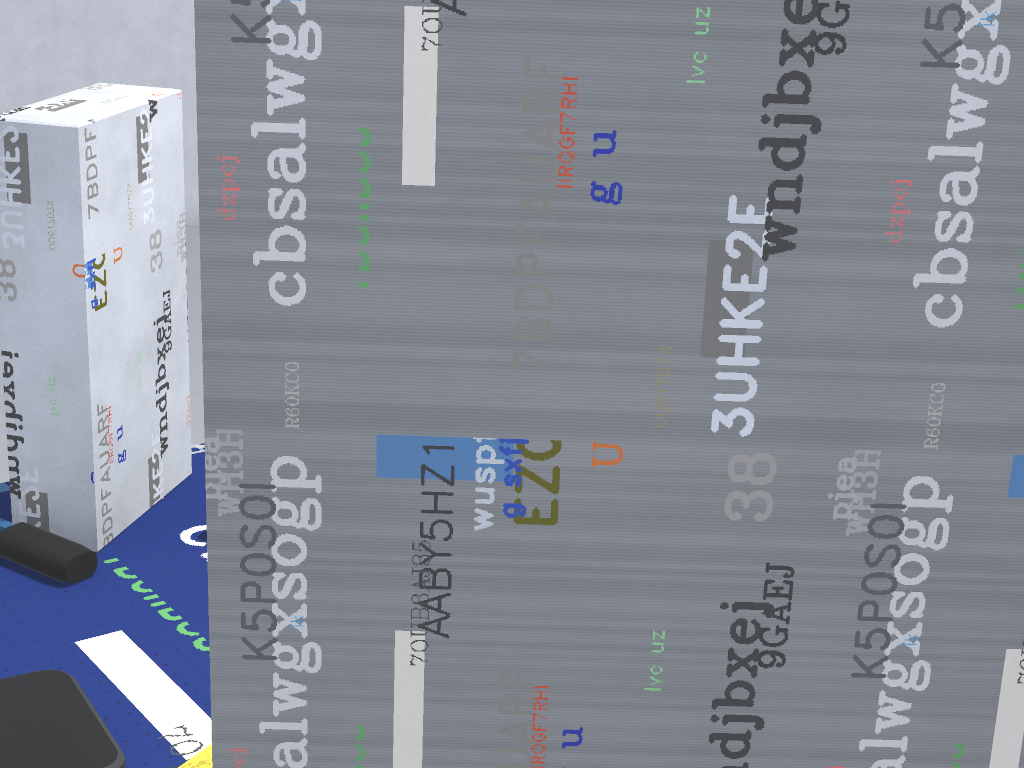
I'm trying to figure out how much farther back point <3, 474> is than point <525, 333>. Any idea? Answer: about 232.2 centimetres
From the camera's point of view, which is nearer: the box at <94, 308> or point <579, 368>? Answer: point <579, 368>
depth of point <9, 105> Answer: about 402.6 centimetres
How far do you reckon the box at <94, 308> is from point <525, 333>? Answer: about 41.5 centimetres
